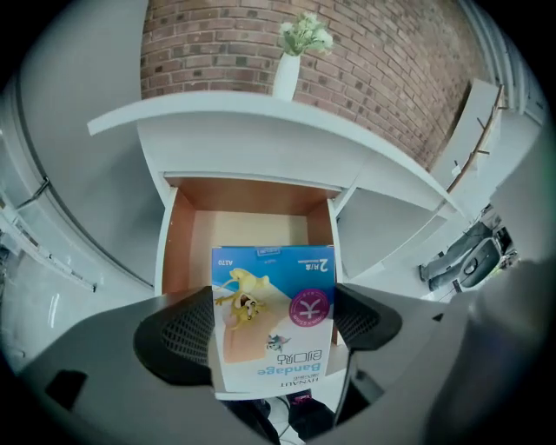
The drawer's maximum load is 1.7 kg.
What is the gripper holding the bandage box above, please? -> An open drawer
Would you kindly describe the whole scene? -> A gripper with dark pads holds a box of bandages over an open, empty drawer in a white piece of furniture. A vase of pale flowers stands on top, in front of a brick wall. Part of a person is visible in the background on the right.
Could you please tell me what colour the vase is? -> White
What's the distance to the blue-and-white bandage box at (275, 295) from the camera position (metres)? -> The blue-and-white bandage box at (275, 295) is at a depth of 0.074 metres.
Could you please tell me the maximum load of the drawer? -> The drawer's maximum load is 1.7 kg.
What's the distance to the surface at (248, 210) from the camera position (metres)? -> The surface at (248, 210) has a depth from the camera of 0.287 metres.
